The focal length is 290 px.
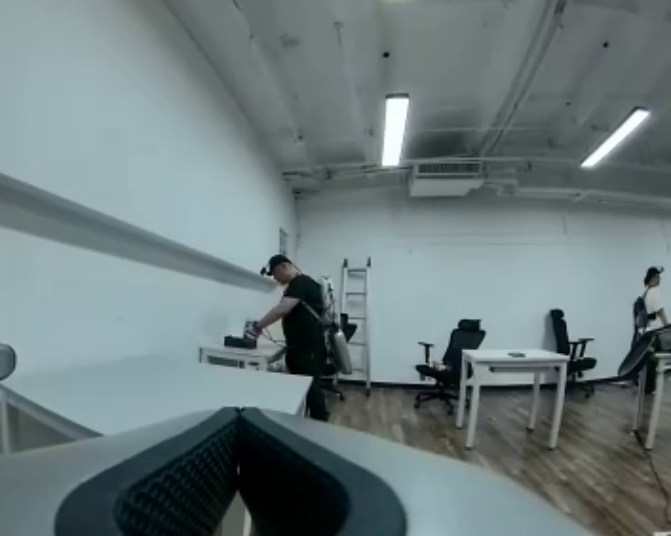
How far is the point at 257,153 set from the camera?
9.848 ft

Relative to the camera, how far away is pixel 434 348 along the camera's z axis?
159.31 inches

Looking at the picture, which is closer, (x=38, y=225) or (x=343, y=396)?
(x=38, y=225)

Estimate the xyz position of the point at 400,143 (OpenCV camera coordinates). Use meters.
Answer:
(0.702, -1.261, 2.938)

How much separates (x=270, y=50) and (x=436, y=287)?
3.539m

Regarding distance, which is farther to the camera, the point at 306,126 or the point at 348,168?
the point at 348,168

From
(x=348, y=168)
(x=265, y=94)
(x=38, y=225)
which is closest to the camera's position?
(x=38, y=225)

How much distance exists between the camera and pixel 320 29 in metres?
2.024

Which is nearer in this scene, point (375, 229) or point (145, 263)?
point (145, 263)

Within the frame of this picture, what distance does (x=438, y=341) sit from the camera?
406.2 centimetres

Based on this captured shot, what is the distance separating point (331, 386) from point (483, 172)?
350.7 centimetres

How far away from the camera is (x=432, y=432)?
2455 mm

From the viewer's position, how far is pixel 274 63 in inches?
90.14

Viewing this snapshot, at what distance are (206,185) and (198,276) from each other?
700 mm

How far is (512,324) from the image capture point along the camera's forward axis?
4.019 m

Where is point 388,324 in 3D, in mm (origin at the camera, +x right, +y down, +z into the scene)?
(763, 781, 4154)

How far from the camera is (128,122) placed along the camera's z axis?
1.130 metres

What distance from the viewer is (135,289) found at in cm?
133.2

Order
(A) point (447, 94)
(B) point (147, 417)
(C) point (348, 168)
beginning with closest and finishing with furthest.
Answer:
(B) point (147, 417) → (A) point (447, 94) → (C) point (348, 168)

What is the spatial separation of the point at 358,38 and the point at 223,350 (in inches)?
110.46

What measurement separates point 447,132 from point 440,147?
0.340 metres

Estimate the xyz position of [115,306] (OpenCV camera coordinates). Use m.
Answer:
(-1.103, 0.203, 1.165)

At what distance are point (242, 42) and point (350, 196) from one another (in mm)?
2907
